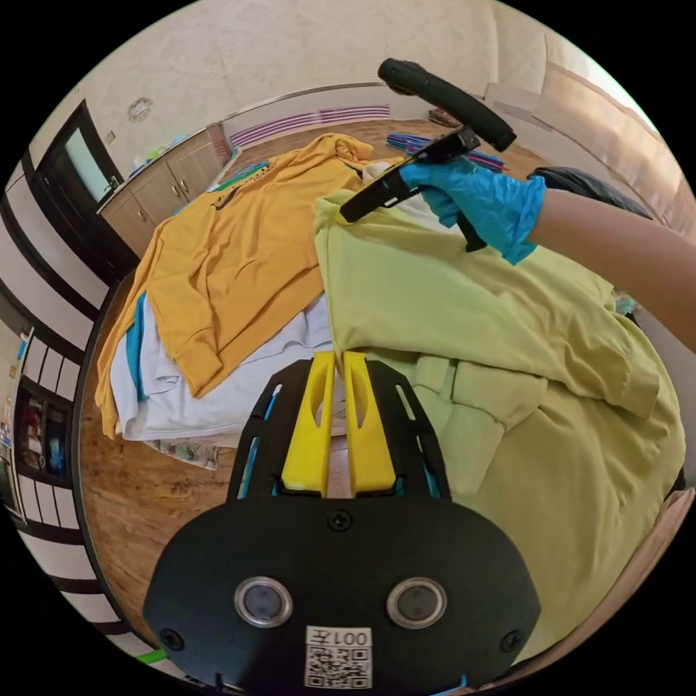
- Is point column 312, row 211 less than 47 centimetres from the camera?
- yes
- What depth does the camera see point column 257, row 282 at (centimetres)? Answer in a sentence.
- The z-distance from the camera to point column 257, row 282 is 28.9 centimetres.
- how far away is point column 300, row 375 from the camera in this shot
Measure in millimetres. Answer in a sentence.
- Point column 300, row 375 lies at roughly 101 millimetres from the camera.
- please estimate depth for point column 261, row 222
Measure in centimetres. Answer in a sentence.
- From the lens, point column 261, row 222 is about 34.3 centimetres away.
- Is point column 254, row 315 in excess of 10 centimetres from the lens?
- yes
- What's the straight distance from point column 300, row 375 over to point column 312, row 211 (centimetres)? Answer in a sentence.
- The estimated distance from point column 312, row 211 to point column 300, row 375 is 34.1 centimetres.
